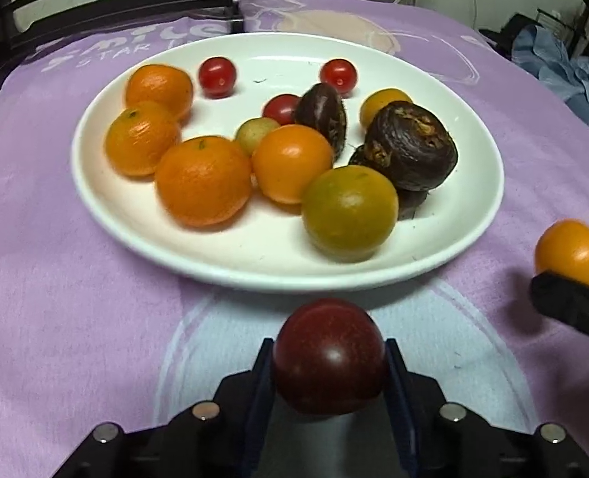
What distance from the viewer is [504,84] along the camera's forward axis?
0.336m

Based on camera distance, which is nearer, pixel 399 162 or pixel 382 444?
pixel 382 444

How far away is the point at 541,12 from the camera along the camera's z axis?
34.70 inches

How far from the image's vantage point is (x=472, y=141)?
0.197 m

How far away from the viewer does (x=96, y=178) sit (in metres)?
0.142

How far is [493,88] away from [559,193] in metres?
0.178

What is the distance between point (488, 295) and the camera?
0.150m

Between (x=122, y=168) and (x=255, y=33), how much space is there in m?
0.183

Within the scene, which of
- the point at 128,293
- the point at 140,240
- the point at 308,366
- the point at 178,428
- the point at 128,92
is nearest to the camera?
the point at 178,428

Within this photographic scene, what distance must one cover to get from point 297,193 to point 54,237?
0.131 metres

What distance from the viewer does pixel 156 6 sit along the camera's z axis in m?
0.347

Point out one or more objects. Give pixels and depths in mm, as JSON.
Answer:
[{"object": "dark red plum", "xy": [328, 356], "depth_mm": 92}, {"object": "greenish orange", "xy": [349, 214], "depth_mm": 129}, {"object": "white oval plate", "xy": [473, 218], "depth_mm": 146}]

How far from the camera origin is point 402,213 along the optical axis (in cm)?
16.1

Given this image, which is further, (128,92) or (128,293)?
(128,92)

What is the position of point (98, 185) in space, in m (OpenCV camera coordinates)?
(-0.092, -0.026, 0.139)

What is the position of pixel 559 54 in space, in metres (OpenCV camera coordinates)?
(0.894, -0.671, 0.791)

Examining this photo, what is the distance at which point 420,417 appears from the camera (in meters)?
0.072

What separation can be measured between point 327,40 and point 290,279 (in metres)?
0.247
